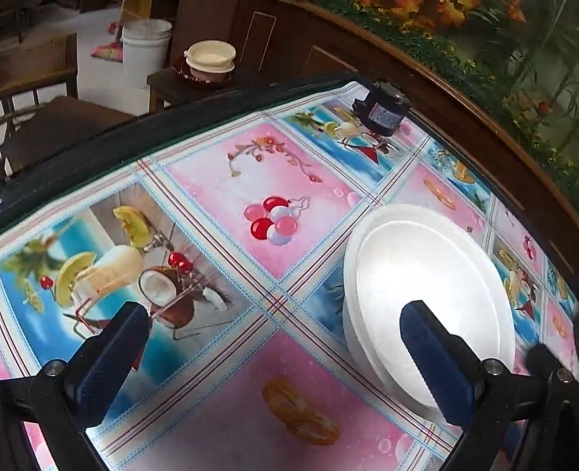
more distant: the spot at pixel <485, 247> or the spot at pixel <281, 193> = the spot at pixel <485, 247>
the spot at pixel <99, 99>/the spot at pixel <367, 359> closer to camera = the spot at pixel <367, 359>
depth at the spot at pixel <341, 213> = 24.7 centimetres
